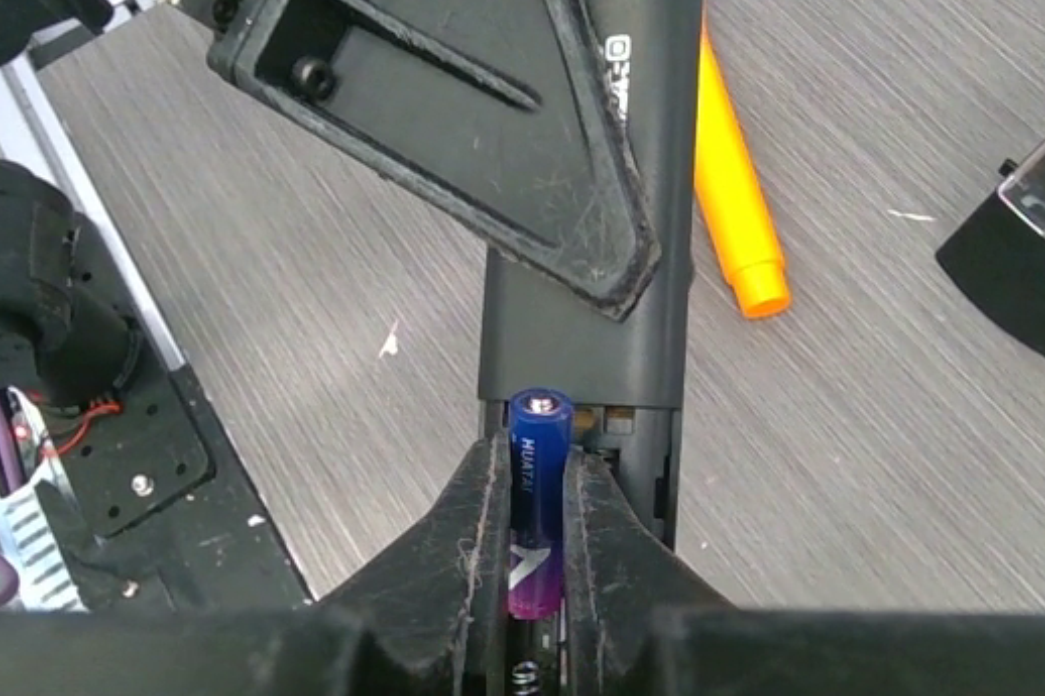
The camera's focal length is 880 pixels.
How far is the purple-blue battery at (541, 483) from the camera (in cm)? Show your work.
Actual size ≈ 3.9 cm
Endpoints: (541, 390), (541, 618)
Size in pixels = 618 - 390 = 228 px
Depth = focal length * actual size / size in pixels = 880 * 3.9 / 228 = 15.1 cm
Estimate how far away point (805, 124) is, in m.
0.503
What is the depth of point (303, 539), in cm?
44.4
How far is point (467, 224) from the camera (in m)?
0.153
